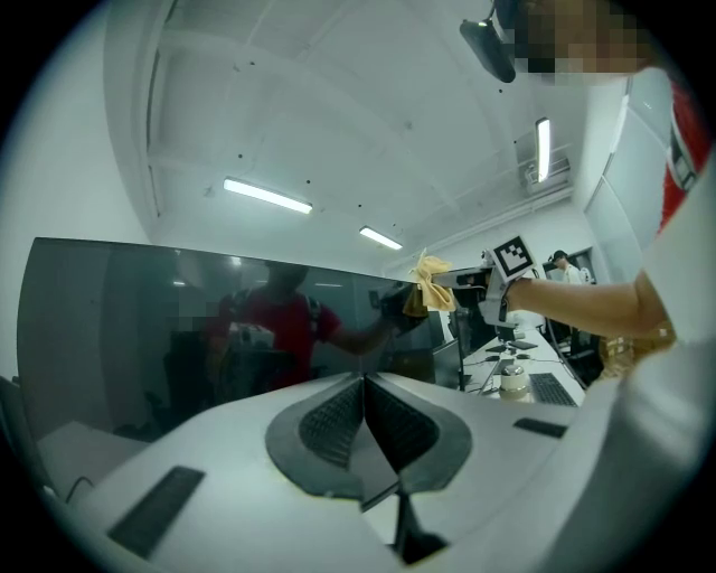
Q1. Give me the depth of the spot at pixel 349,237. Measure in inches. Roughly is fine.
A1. 156in

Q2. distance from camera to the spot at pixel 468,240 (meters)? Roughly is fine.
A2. 3.46m

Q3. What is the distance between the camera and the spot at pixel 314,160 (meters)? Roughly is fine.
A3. 2.11m

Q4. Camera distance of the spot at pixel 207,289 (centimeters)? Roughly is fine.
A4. 14cm

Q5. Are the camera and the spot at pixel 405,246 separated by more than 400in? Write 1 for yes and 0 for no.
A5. 0

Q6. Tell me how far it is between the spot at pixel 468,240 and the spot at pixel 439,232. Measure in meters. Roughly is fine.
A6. 0.74m

